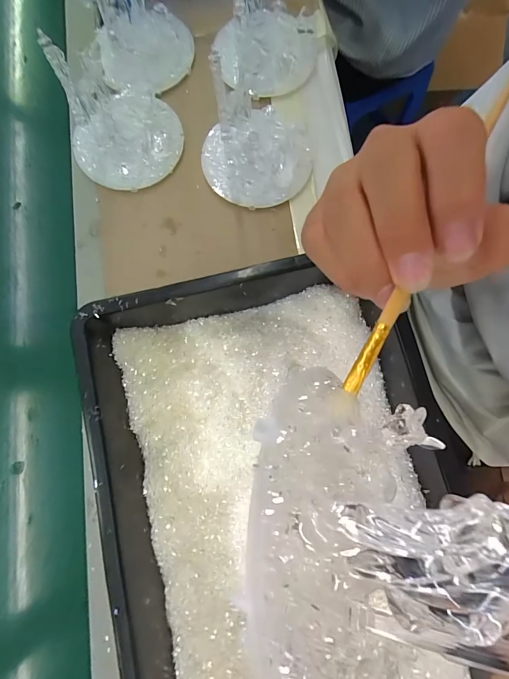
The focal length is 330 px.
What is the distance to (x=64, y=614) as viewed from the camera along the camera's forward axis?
882 millimetres

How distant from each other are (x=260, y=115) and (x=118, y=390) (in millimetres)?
350

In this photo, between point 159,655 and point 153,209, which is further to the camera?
point 153,209

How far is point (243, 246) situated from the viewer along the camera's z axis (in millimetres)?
383

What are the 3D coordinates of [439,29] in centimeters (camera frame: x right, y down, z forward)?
(32.1, -53.7, 56.4)

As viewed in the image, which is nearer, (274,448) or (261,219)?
(274,448)

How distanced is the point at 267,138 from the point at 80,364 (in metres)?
0.329

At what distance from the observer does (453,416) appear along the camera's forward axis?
0.443 m

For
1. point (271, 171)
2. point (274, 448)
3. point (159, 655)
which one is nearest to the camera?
point (274, 448)

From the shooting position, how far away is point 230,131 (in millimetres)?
373

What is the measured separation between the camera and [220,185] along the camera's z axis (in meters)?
0.382

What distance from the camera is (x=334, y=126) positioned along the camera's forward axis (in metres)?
0.404

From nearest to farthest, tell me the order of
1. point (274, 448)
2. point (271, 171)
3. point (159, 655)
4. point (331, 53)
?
point (274, 448), point (159, 655), point (271, 171), point (331, 53)

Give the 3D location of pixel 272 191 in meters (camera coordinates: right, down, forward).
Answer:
(0.021, -0.173, 0.379)

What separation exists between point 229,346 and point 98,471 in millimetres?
157

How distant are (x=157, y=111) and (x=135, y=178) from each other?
0.076 metres

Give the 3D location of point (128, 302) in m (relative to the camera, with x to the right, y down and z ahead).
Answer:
(-0.106, -0.031, 0.273)

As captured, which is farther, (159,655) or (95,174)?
(95,174)

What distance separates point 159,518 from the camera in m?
0.297

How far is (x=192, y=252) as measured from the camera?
0.383m

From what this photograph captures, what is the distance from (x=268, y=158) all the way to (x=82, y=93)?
0.210 m

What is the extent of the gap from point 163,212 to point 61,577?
1062 millimetres

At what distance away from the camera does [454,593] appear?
0.095 m
